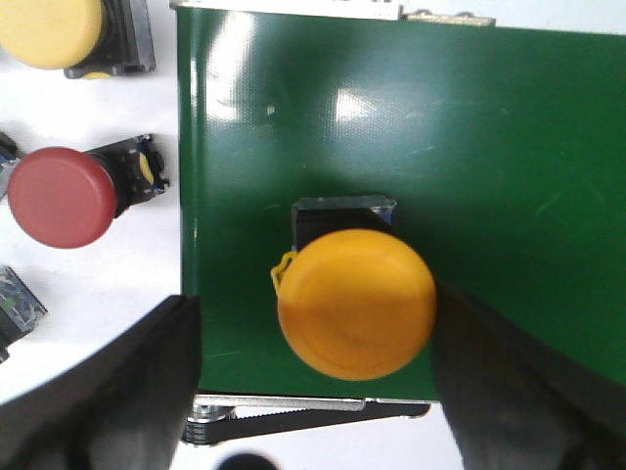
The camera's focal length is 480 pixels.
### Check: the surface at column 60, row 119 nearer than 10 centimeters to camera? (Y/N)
N.

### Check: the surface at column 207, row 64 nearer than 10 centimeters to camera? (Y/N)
N.

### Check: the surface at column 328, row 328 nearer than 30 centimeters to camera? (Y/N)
Y.

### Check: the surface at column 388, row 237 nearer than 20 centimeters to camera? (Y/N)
Y.

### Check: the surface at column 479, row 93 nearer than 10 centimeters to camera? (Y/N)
N.

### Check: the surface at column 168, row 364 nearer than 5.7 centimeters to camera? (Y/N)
N.

